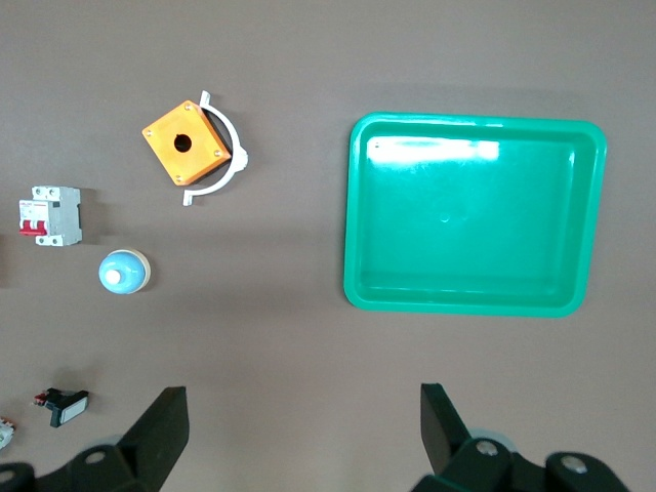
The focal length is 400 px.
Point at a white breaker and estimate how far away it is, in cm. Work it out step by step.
Location: (48, 215)
Edge pixels: (50, 186), (50, 245)
Size in pixels = 245 - 186 = 59 px
Real size ≈ 7.6 cm
Distance from the camera = focal length * real size / size in pixels = 400 * 7.6 / 59 = 51.5 cm
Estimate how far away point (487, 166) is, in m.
0.528
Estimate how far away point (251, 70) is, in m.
0.514
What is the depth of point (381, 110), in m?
0.521
